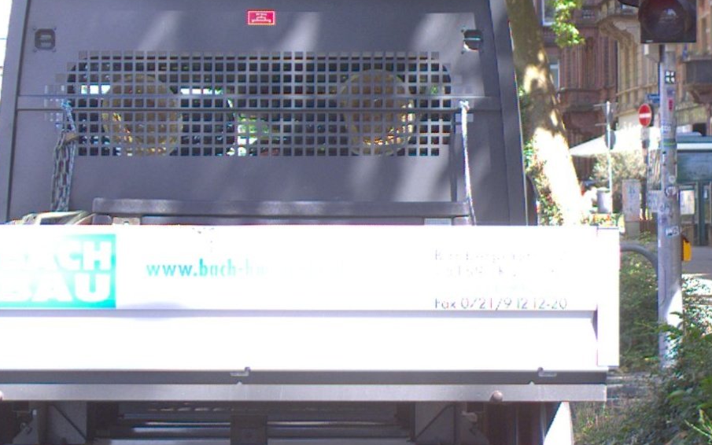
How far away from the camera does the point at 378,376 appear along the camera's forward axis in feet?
24.6

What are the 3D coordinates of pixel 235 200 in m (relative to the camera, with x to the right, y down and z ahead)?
(-0.44, -0.08, 9.92)

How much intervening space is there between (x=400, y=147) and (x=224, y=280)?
2646mm

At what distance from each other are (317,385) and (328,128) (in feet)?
8.32

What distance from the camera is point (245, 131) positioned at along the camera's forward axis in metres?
9.92

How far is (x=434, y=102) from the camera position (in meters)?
10.00

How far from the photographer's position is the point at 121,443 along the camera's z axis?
9.27m

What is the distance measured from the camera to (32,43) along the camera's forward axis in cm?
987

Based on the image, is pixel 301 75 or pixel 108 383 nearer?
pixel 108 383

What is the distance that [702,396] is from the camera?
13.1 meters

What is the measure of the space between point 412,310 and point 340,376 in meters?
0.27

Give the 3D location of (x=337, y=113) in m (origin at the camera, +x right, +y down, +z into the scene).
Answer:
(-0.07, -0.40, 9.91)

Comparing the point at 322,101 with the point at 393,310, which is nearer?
the point at 393,310

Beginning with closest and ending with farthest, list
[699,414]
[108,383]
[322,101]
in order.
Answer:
1. [108,383]
2. [322,101]
3. [699,414]

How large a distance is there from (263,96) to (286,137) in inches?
6.9

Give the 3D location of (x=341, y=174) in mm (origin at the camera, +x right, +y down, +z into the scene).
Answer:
(-53, -177, 9943)

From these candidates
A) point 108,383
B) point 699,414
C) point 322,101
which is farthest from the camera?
point 699,414

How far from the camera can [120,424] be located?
9261 millimetres

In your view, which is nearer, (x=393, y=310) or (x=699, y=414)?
(x=393, y=310)

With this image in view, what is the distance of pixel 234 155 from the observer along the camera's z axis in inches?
390

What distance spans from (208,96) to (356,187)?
2.10 feet

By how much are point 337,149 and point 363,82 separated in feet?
0.87

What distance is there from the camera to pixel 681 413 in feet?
43.3
